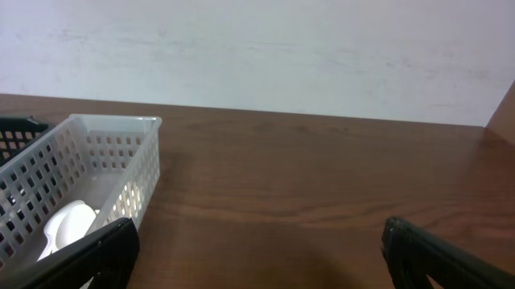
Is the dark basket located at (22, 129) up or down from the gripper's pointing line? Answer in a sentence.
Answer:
It's down in the gripper's frame.
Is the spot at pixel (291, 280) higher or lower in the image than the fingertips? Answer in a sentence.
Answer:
In the image, the spot at pixel (291, 280) appears lower than the fingertips.
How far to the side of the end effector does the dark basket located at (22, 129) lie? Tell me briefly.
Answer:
About 29.7 centimetres left.
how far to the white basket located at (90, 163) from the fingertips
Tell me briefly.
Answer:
approx 36.3 centimetres
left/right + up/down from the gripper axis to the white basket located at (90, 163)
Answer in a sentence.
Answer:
Move 23.7 centimetres left and 10.9 centimetres down.
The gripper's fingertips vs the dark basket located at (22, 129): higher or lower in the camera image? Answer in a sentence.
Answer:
In the camera image, the gripper's fingertips appear lower than the dark basket located at (22, 129).
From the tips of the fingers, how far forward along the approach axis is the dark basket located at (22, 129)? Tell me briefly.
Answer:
23.1 centimetres from the fingertips.
